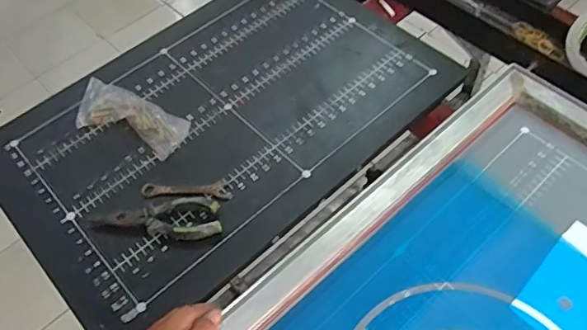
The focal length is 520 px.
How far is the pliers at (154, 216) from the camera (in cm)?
61.0
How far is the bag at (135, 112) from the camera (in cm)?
70.8
